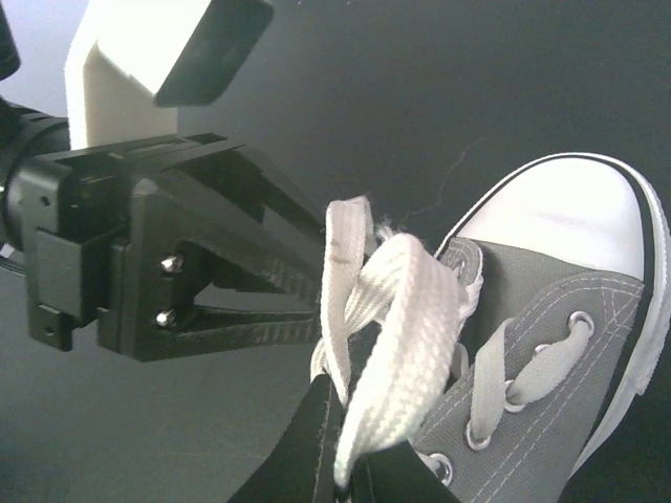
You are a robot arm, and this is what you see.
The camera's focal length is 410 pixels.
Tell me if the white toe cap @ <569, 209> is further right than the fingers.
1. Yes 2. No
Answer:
1
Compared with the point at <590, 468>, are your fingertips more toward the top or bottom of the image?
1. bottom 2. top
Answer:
2
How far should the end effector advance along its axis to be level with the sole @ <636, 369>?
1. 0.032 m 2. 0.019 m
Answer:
1
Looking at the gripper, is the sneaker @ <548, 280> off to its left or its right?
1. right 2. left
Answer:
1
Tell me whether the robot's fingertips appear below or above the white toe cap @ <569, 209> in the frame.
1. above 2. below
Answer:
2
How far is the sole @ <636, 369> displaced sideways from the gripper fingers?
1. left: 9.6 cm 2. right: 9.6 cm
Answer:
2
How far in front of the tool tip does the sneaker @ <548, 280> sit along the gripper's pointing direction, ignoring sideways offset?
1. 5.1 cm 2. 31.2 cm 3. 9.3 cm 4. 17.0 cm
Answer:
1
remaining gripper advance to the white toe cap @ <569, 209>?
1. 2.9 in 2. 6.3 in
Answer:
1
